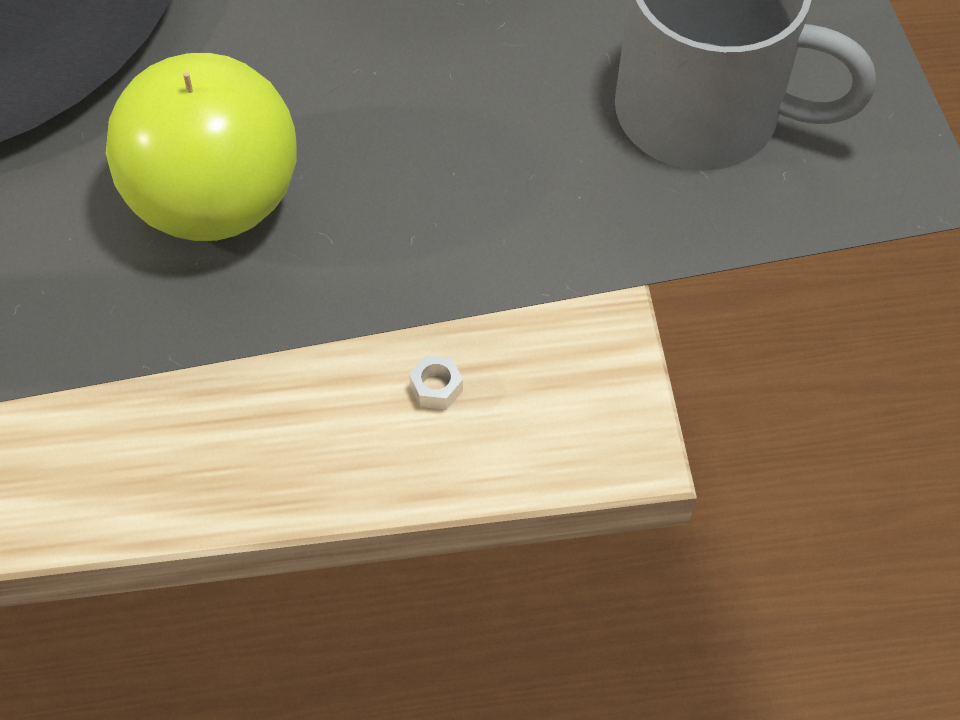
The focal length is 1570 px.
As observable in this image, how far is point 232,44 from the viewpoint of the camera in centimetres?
74.6

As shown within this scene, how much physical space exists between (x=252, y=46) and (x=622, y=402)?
0.26 meters

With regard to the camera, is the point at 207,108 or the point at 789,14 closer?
the point at 207,108

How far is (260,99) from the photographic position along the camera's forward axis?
64.6cm

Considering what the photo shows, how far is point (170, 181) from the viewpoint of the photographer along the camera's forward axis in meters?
0.63

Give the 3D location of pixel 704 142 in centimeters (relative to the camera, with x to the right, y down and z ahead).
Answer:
(10.0, -9.6, 69.4)

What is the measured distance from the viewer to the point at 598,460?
0.64 metres

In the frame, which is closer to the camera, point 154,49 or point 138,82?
point 138,82

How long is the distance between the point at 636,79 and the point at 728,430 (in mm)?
1013

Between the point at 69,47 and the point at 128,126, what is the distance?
11.5cm

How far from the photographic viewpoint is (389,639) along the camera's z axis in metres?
1.54

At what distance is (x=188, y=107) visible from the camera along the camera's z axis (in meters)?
0.63

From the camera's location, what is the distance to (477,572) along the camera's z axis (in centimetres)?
157.4

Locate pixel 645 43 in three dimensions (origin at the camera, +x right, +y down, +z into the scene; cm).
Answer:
(7.0, -13.4, 66.4)

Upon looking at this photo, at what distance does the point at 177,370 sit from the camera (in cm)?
65.5
